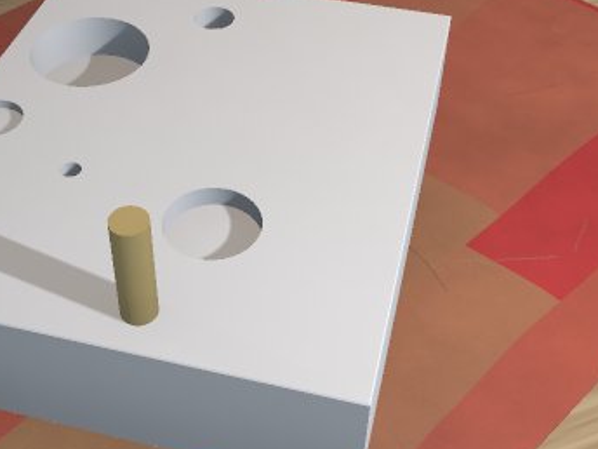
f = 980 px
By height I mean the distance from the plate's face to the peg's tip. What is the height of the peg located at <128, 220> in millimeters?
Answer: 40 millimetres
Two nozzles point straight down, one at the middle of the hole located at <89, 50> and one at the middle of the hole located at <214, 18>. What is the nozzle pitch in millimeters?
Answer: 58 millimetres
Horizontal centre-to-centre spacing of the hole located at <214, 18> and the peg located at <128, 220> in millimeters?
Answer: 167 millimetres
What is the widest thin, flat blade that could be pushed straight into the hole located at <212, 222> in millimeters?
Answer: 35 millimetres
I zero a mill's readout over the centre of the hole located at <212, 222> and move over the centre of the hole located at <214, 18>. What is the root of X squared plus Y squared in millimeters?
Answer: 127 millimetres
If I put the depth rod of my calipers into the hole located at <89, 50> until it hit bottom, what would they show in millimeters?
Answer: 20 millimetres
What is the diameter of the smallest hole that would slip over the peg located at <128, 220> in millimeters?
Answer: 12 millimetres
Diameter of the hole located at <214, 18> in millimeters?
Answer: 18 millimetres
